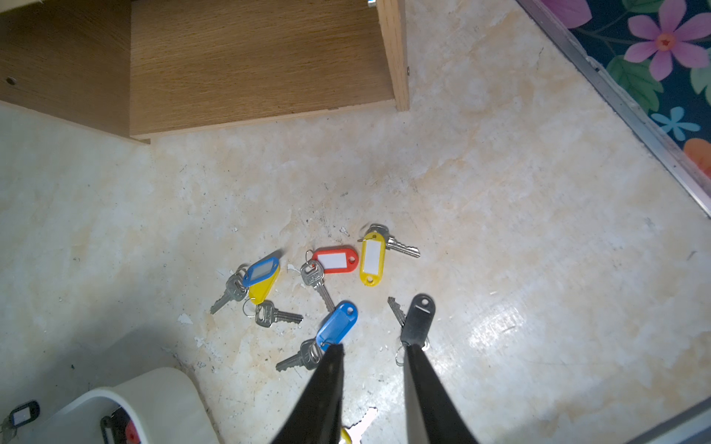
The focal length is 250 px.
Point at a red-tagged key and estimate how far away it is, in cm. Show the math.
Location: (337, 258)
Opposite edges: (318, 261), (358, 258)
Size in the image = √((358 − 318)² + (261 − 258)²) = 40 px
Real size ≈ 4.1 cm
Distance = focal length × real size / size in the image = 250 × 4.1 / 40 = 25.6 cm
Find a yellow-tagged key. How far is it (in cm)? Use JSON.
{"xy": [373, 241], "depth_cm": 24.0}
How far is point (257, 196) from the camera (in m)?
0.271
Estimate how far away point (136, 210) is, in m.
0.306
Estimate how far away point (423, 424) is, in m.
0.064
